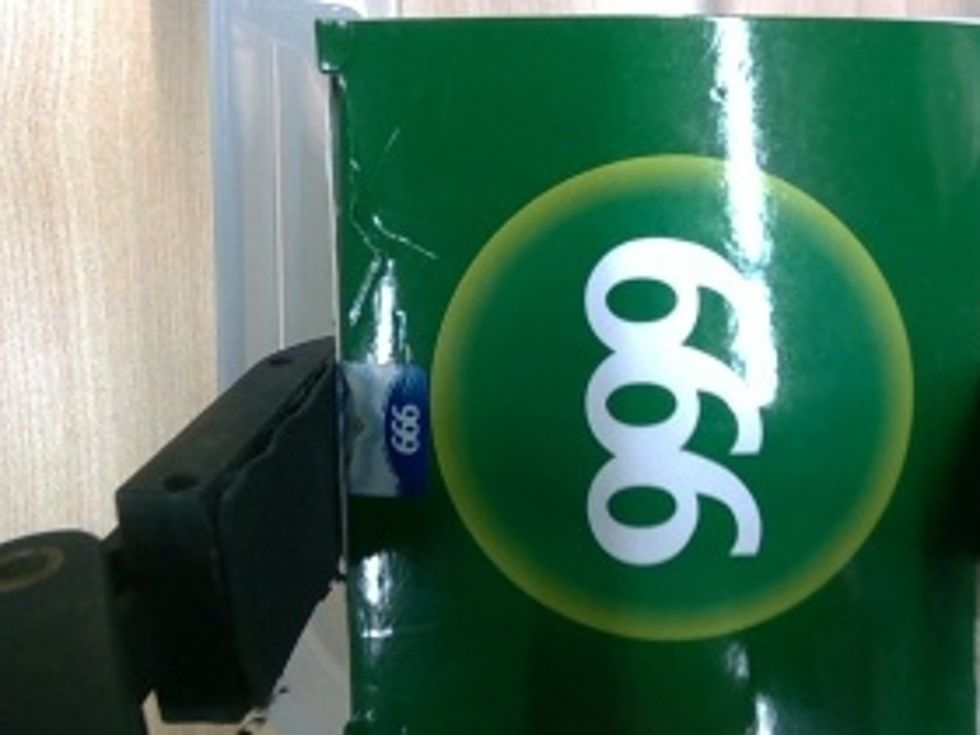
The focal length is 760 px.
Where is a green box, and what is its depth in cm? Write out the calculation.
Pixel: (663, 197)
Edge pixels: (344, 383), (978, 383)
Size in the image = 978 - 344 = 634 px
True size ≈ 7.0 cm
Distance from the camera = focal length * true size / size in the image = 760 * 7.0 / 634 = 8.4 cm
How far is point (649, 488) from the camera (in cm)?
8.2
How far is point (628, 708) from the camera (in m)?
0.085
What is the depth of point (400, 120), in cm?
8.0
